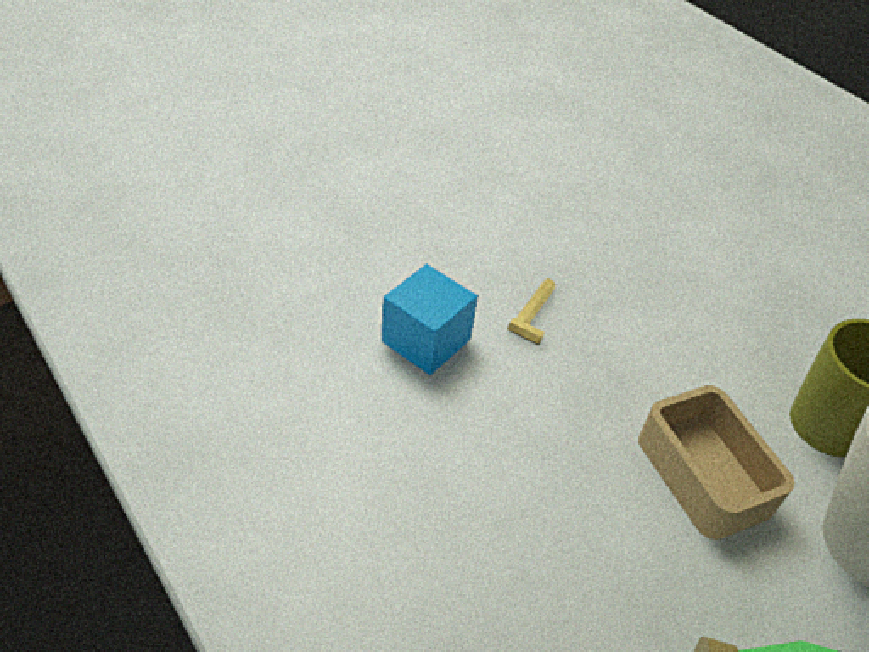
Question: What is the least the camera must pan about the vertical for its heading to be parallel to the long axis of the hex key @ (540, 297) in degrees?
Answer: 26

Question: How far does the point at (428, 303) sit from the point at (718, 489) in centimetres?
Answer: 19.0

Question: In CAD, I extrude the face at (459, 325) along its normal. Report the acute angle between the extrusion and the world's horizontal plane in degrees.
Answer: 1

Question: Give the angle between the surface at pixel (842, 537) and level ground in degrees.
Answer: 78

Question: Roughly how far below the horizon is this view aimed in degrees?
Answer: 47

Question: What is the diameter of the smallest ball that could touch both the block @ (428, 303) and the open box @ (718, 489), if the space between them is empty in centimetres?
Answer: 11.6

